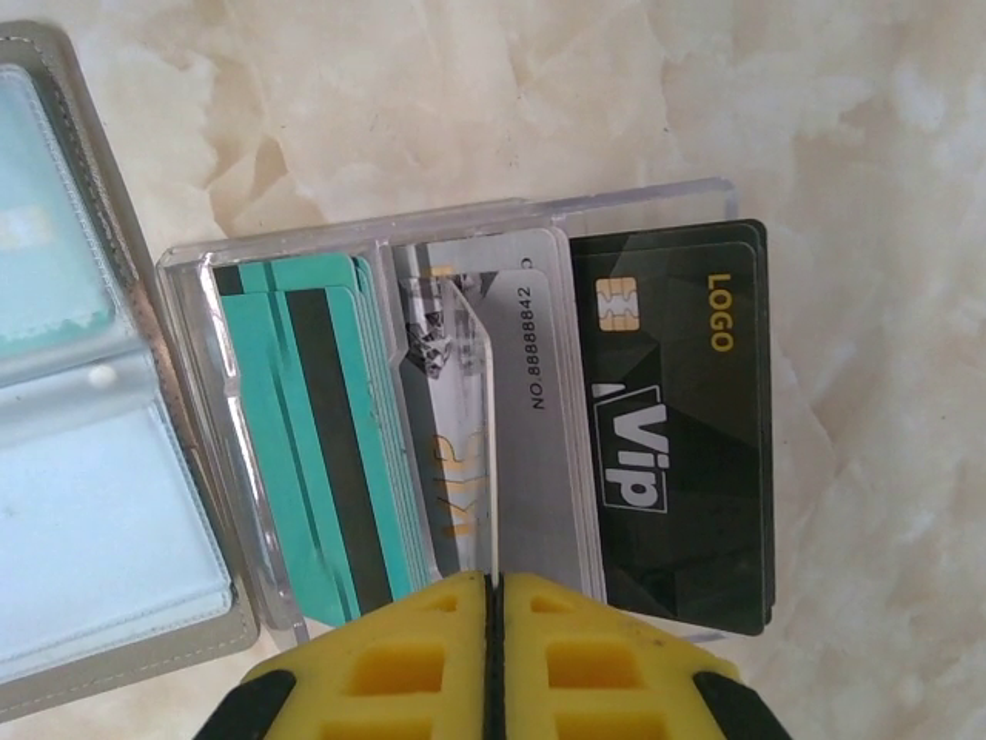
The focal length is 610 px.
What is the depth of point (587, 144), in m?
0.170
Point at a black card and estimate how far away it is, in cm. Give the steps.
Position in the image: (678, 418)
Edges: (667, 229), (704, 625)
Size in pixels = √((704 − 667)² + (625 − 229)²) = 398 px
Physical size ≈ 8.7 cm
Depth = focal length × physical size ÷ size in pixels = 610 × 8.7 ÷ 398 = 13.3 cm
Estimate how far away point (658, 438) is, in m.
0.128
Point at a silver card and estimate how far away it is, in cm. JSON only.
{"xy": [539, 387], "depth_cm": 12.1}
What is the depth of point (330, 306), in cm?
11.9
